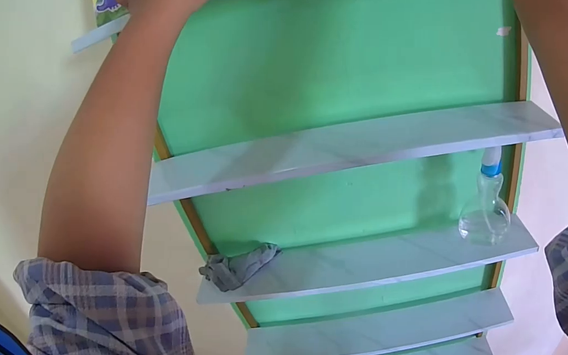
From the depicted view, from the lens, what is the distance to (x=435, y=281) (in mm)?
698

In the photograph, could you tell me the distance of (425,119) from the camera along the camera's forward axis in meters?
0.46

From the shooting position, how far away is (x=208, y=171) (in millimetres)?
468

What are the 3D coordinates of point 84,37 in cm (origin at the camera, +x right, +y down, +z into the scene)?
(-26.4, -17.8, 35.3)

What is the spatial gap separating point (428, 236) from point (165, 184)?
0.46 meters

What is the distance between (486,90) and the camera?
455mm

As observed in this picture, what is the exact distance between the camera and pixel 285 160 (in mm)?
446

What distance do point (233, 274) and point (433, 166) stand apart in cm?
39.3

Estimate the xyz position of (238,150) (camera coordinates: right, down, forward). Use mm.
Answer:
(-67, -40, 496)

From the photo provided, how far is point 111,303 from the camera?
0.631ft

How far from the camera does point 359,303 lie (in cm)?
73.2

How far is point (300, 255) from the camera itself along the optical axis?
24.27 inches

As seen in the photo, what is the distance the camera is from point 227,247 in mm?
658

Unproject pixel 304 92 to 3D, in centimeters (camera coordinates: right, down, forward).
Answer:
(2.8, -12.5, 48.7)

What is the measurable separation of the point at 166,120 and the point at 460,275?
698 millimetres
